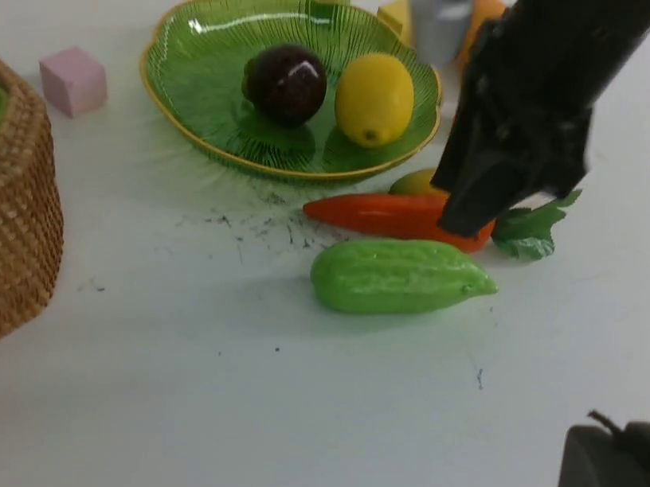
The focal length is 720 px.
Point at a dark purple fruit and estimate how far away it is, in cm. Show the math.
Pixel: (287, 73)
Edge pixels: (253, 57), (319, 107)
Size in pixels = sqrt((319 - 253)**2 + (107 - 57)**2) = 83 px
True size ~ 6.4 cm
Distance = focal length * true size / size in pixels = 720 * 6.4 / 83 = 55.5 cm
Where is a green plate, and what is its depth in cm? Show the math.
Pixel: (168, 88)
Edge pixels: (149, 91), (440, 91)
Size in pixels = 440 - 149 = 291 px
True size ~ 23.6 cm
Distance = focal length * true size / size in pixels = 720 * 23.6 / 291 = 58.4 cm
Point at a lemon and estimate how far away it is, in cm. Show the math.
Pixel: (374, 98)
Edge pixels: (371, 148), (378, 52)
Size in pixels = sqrt((378 - 371)**2 + (148 - 52)**2) = 96 px
True size ~ 7.6 cm
Distance = focal length * true size / size in pixels = 720 * 7.6 / 96 = 57.0 cm
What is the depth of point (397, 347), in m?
0.49
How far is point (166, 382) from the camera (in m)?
0.44
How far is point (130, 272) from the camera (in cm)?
48.7
